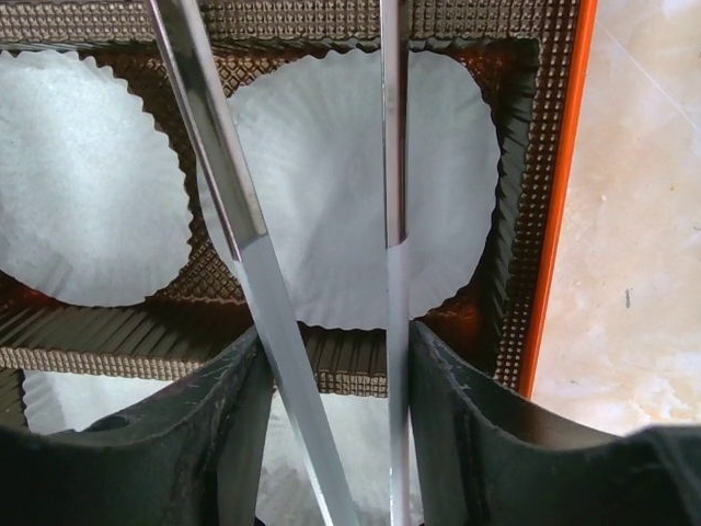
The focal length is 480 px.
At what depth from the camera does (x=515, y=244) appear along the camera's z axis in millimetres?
122

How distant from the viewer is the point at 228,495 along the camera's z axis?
0.089 metres

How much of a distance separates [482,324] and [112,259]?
14.1 centimetres

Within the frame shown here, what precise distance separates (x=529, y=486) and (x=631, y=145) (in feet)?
0.455

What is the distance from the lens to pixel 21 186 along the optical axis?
0.590ft

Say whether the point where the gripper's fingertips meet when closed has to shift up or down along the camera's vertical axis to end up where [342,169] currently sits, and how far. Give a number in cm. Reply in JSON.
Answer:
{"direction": "up", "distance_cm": 5.3}

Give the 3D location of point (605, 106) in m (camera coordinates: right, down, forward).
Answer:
(0.081, -0.049, 0.148)

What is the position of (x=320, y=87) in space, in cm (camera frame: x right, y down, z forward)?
(-0.9, -5.5, 14.7)

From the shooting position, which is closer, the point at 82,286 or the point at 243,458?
the point at 243,458

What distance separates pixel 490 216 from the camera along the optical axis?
0.484 ft

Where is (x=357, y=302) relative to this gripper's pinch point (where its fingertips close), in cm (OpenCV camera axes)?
(0.5, -0.7, 1.8)

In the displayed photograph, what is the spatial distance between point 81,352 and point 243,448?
9.3 centimetres

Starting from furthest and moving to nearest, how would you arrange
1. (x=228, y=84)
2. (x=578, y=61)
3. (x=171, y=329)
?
1. (x=171, y=329)
2. (x=228, y=84)
3. (x=578, y=61)

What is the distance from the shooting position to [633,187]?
0.513 feet

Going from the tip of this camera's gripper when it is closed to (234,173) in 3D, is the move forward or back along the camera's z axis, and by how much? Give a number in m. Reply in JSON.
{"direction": "back", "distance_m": 0.037}

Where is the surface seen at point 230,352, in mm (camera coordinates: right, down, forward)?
(-29, 21, 113)

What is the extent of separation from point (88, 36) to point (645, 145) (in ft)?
0.547

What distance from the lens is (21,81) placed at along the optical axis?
0.160 metres

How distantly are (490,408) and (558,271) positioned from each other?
10.5 centimetres

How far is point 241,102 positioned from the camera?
14.9cm

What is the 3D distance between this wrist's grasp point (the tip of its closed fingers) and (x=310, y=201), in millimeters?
48

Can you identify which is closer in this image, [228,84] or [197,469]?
[197,469]

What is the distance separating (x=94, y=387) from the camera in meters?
0.217

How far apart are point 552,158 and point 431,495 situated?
82mm

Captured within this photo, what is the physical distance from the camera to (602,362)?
182 mm

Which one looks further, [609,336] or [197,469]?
[609,336]

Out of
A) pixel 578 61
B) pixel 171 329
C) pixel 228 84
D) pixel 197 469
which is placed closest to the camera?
pixel 197 469
